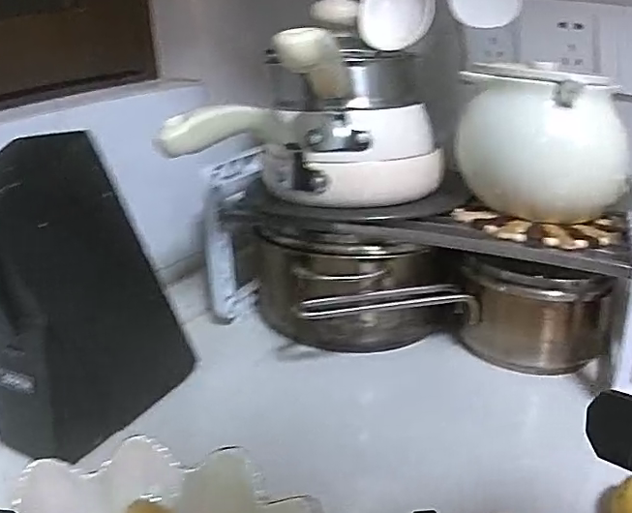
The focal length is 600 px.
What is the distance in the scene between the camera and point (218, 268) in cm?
58.7

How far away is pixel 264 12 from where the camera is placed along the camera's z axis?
0.64 metres

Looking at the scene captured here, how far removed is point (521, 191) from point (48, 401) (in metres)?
0.40

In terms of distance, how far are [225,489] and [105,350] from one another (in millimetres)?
162

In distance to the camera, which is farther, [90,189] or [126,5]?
[126,5]

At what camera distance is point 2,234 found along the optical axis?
1.061ft

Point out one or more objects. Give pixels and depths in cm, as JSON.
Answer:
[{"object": "scalloped bowl", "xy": [221, 481], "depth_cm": 30.8}, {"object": "black knife block", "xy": [75, 297], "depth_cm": 38.2}]

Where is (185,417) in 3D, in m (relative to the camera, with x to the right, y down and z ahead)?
(-0.105, 0.129, 0.459)

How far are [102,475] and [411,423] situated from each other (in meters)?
0.24

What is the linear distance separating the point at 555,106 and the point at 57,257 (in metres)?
0.39

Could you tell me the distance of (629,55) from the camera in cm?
51.5

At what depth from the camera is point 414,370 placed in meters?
0.53

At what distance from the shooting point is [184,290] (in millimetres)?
626

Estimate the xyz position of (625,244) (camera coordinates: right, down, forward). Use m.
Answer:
(0.258, -0.020, 0.448)

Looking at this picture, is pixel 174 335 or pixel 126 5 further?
pixel 126 5

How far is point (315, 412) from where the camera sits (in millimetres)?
465

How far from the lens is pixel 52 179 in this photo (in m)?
0.36

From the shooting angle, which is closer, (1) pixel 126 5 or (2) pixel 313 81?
(2) pixel 313 81
